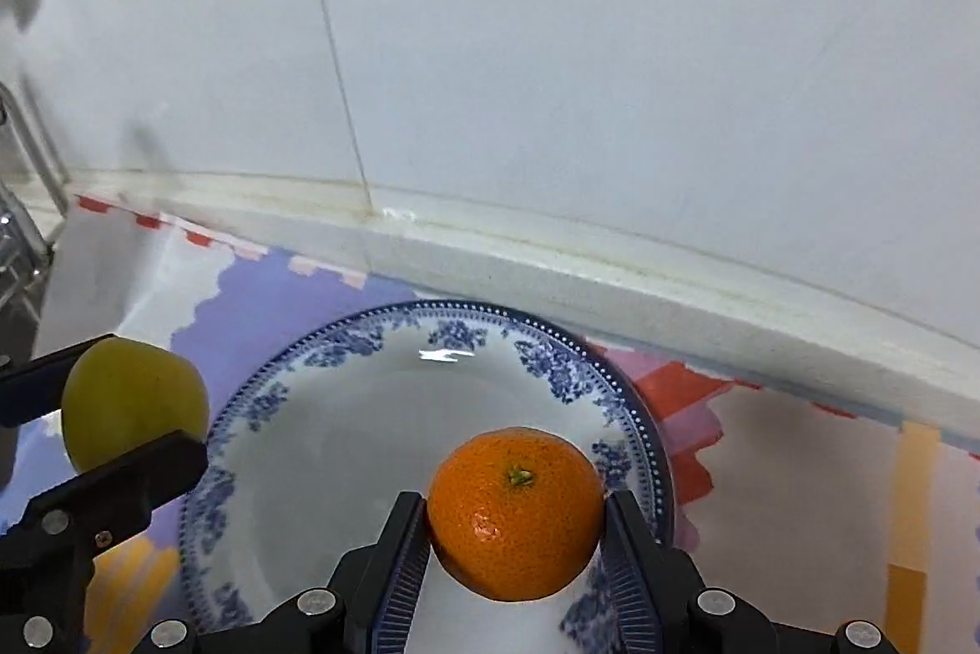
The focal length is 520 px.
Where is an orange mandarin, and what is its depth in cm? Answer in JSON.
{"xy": [517, 514], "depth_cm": 10.1}
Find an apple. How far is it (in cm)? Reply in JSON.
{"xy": [131, 402], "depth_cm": 10.9}
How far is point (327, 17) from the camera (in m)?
0.188
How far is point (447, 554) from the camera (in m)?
0.107
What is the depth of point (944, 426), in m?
0.197
